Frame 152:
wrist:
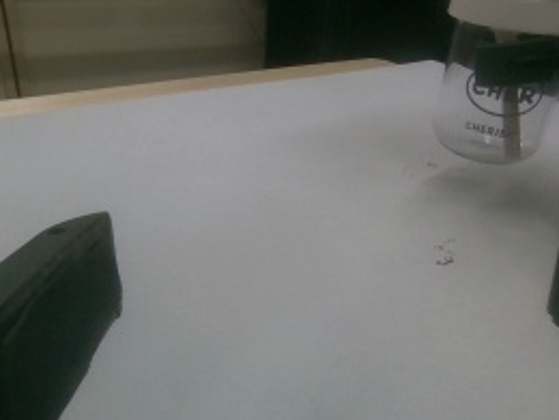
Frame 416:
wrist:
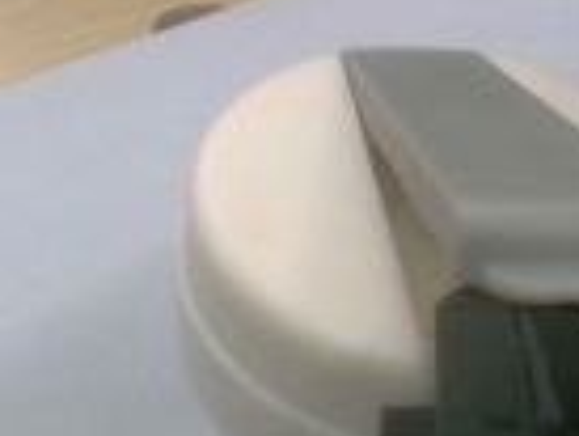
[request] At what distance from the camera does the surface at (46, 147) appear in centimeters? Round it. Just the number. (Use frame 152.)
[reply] 33
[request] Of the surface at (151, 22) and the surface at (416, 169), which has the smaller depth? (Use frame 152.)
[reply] surface at (416, 169)
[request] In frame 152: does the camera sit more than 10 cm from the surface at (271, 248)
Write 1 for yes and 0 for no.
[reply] 1
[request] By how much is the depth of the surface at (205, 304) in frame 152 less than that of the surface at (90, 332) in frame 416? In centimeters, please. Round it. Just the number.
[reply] 5
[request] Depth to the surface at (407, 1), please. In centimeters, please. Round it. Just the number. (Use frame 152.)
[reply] 116
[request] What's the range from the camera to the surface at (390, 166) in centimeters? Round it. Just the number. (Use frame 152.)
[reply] 36
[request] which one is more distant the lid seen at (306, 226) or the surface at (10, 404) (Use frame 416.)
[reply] surface at (10, 404)
